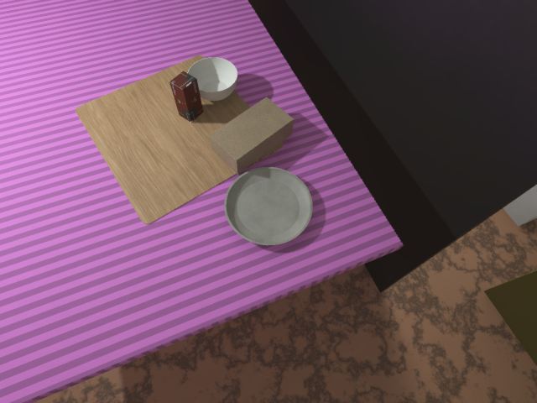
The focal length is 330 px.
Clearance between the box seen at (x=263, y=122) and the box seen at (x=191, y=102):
9 centimeters
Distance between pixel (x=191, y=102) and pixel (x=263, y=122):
17 centimeters
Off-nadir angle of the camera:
28°
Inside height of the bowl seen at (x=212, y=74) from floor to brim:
5 centimeters
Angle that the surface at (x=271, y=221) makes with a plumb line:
90°
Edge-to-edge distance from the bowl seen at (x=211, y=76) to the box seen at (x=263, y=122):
7 centimeters
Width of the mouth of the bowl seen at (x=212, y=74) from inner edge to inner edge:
12 centimeters
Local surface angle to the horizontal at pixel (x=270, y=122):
0°
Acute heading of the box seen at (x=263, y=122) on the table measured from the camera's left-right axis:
43°
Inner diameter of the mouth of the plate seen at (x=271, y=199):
17 centimeters
